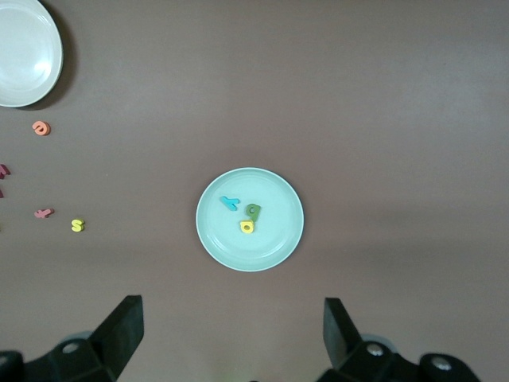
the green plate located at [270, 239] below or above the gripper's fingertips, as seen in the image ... above
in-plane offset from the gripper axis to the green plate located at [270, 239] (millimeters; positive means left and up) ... -41, -79
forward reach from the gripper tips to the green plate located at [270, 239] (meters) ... 0.421
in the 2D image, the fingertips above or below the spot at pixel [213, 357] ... above
